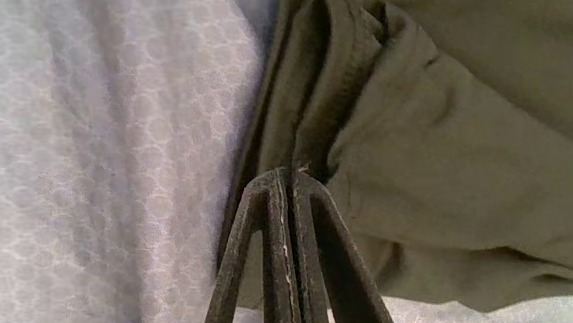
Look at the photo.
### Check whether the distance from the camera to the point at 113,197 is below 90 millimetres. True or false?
False

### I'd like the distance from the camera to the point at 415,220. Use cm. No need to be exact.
22 centimetres

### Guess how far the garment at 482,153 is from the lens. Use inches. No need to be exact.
9 inches

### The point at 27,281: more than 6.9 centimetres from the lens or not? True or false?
True

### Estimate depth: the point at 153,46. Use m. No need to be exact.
0.15 metres

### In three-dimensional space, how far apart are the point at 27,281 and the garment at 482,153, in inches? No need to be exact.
8 inches

